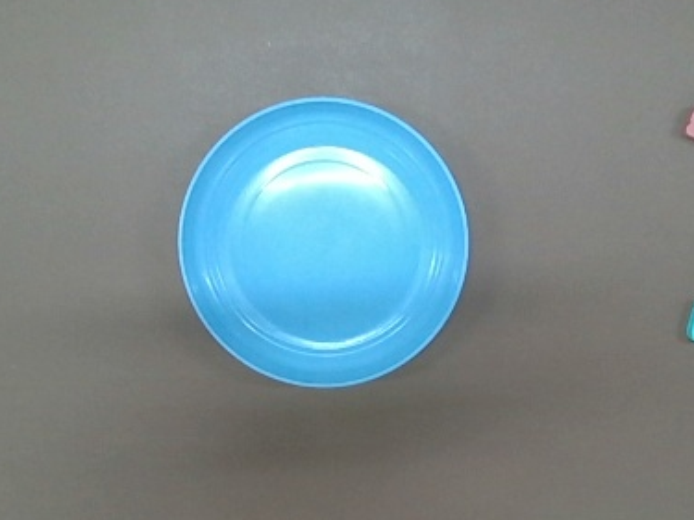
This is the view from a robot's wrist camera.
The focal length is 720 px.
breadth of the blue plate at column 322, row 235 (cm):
19.6
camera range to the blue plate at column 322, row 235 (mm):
507
